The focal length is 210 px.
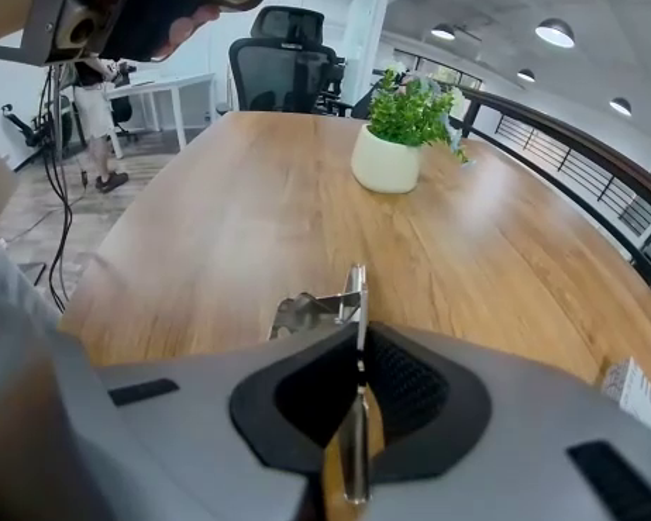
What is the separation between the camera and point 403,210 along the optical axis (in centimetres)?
27.2

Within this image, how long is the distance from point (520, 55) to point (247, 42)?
6.579 metres

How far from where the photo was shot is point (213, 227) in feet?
0.748

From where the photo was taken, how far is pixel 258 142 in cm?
38.2

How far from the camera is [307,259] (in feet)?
0.688

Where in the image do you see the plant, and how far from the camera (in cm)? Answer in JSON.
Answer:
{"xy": [399, 140], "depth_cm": 24.9}

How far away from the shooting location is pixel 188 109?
2.173 m

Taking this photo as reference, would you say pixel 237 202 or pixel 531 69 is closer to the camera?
pixel 237 202

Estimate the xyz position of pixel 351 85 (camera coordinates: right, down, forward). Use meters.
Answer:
(0.287, -2.568, 2.435)

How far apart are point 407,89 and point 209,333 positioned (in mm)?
359

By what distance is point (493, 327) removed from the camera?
0.531 ft

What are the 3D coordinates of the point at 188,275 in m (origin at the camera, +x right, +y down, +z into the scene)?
(-0.127, 0.017, 0.188)

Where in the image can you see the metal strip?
[355, 302]

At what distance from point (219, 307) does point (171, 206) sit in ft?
0.549

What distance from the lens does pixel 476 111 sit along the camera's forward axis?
84.6 centimetres

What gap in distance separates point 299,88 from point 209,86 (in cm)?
219.3

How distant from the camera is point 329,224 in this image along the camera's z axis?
24.4 cm

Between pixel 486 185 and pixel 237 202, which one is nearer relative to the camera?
pixel 237 202

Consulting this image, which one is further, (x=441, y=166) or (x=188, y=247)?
(x=441, y=166)
